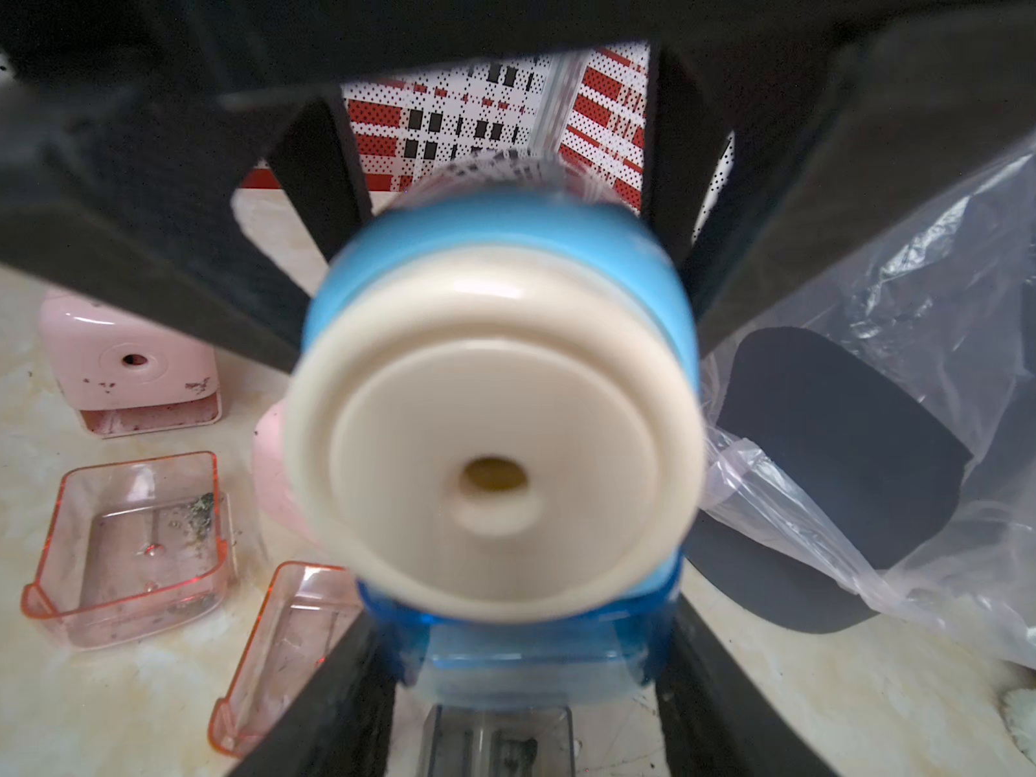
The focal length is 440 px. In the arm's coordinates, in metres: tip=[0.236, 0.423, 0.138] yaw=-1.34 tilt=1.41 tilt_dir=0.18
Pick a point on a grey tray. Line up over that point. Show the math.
Grey tray: pixel (492, 740)
Going straight down, the gripper lands: below the picture
Gap right in the picture: about 0.026 m
Gap up in the picture: about 0.019 m
Picture right, in the arm's axes = (cos(yaw), sin(yaw)) = (cos(-1.34), sin(-1.34)) = (0.229, -0.973)
Picture up, in the arm's axes = (-sin(yaw), cos(yaw)) = (0.973, 0.229)
Move = gap right * picture right + gap up * picture up = 0.026 * (0.229, -0.973) + 0.019 * (0.973, 0.229) = (0.024, -0.021) m
Target = tip + move = (0.236, 0.423) + (0.024, -0.021) = (0.260, 0.402) m
Length of the move = sqrt(0.024^2 + (-0.021)^2) = 0.032 m
Already lined up (within 0.02 m)? 0.032 >= 0.02, so no
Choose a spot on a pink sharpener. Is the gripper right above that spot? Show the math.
Pink sharpener: pixel (130, 362)
Going straight down, the gripper lands: below the picture
Gap right in the picture: about -0.162 m
Gap up in the picture: about 0.110 m
Picture right, in the arm's axes = (cos(yaw), sin(yaw)) = (cos(-1.34), sin(-1.34)) = (0.229, -0.973)
Picture up, in the arm's axes = (-sin(yaw), cos(yaw)) = (0.973, 0.229)
Move = gap right * picture right + gap up * picture up = -0.162 * (0.229, -0.973) + 0.110 * (0.973, 0.229) = (0.070, 0.183) m
Target = tip + move = (0.236, 0.423) + (0.070, 0.183) = (0.306, 0.606) m
Length of the move = sqrt(0.070^2 + 0.183^2) = 0.196 m
Lined up (within 0.02 m)? 0.196 >= 0.02, so no
